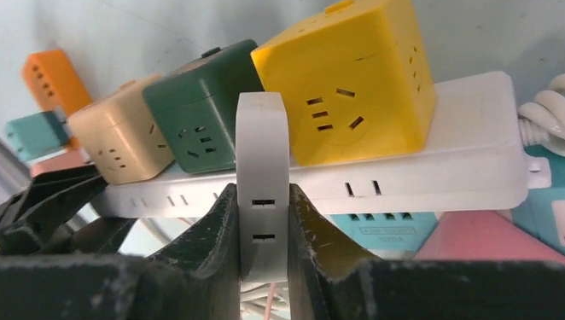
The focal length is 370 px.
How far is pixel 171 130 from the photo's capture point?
0.21m

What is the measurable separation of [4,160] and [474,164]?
67.5cm

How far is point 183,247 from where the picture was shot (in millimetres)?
81

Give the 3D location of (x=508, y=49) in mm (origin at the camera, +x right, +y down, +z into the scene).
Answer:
(116, -57, 190)

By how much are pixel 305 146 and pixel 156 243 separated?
0.31 metres

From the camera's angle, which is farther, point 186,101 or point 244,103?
point 186,101

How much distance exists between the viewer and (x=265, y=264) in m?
0.13

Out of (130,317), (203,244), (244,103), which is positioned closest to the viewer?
(130,317)

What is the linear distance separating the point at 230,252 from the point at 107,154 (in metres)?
0.20

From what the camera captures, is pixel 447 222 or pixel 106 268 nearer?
pixel 106 268

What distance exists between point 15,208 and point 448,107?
10.32 inches

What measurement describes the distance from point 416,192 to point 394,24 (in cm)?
6.9

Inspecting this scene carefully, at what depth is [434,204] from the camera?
0.16 m

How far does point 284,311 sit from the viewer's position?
30.9 cm

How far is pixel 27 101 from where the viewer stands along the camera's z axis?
47.0 cm

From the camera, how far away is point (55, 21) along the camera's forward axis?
0.38m

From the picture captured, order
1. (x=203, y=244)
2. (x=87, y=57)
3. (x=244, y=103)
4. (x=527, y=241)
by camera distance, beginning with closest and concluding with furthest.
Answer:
(x=203, y=244)
(x=244, y=103)
(x=527, y=241)
(x=87, y=57)

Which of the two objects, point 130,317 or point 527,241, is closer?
point 130,317

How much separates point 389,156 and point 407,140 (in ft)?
0.04

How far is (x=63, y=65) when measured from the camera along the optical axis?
1.252 ft

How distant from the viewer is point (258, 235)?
0.411ft

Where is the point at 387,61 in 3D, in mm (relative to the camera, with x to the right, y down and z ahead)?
(38, -36, 135)

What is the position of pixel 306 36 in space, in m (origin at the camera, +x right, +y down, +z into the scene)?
(0.009, -0.049, 0.143)
